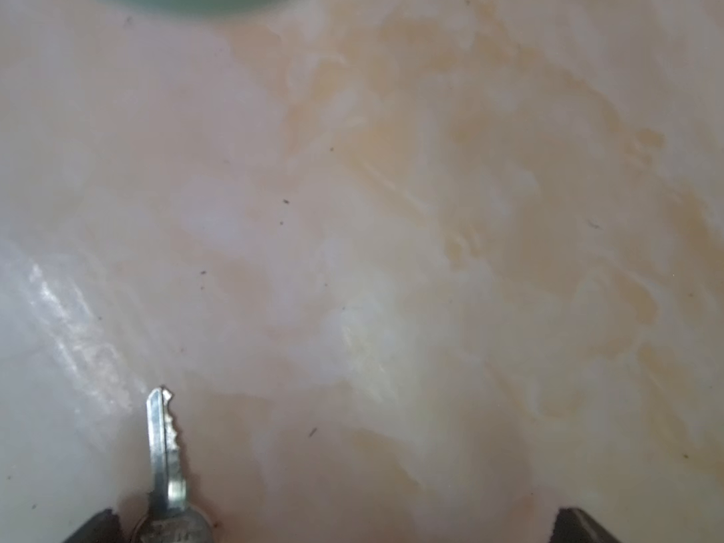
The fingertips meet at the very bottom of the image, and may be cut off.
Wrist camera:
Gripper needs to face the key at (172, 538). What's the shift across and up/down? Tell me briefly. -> Just 3.5 centimeters to the left and 0.3 centimeters down.
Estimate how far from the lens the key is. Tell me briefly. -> Looks like 9.7 centimeters.
